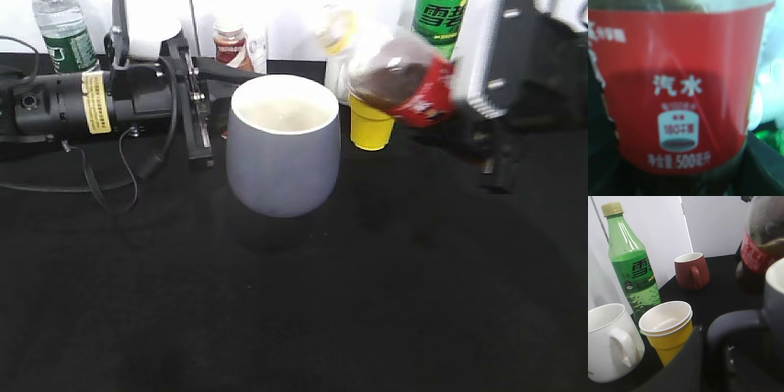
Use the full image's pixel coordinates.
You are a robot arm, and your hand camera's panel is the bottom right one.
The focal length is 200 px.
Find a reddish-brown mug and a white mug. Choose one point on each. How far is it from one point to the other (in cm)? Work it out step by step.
Reddish-brown mug: at (692, 270), depth ≈ 50.2 cm
White mug: at (606, 339), depth ≈ 27.8 cm
Offset across the image ≈ 15.3 cm
Depth offset = 50.2 - 27.8 = 22.4 cm
Total distance = sqrt(offset across the image^2 + depth offset^2) = sqrt(15.3^2 + 22.4^2) = 27.1 cm
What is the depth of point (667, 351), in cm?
26.7
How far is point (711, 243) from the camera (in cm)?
78.9
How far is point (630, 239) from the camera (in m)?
0.34
